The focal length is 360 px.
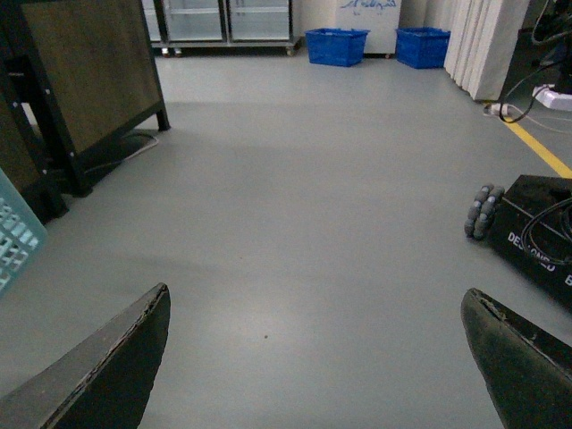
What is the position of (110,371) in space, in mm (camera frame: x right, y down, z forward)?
(-35, 30, 70)

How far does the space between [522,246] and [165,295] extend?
0.92 metres

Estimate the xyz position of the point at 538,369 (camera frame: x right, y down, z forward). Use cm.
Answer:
(5.2, 3.1, 7.3)

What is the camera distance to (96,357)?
0.07m

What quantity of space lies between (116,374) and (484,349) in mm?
86

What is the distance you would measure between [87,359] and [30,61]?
1276 mm

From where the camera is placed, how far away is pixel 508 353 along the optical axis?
80 mm

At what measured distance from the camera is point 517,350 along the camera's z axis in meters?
0.08

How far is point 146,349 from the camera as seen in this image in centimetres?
8.4

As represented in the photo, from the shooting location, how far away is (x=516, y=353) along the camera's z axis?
78 mm

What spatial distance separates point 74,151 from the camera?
3.951 feet

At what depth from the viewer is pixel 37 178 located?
1.06 m

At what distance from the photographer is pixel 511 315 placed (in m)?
0.09

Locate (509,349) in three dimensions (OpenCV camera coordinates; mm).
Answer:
(51, 30, 80)

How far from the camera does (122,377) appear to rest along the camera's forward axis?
7.5cm
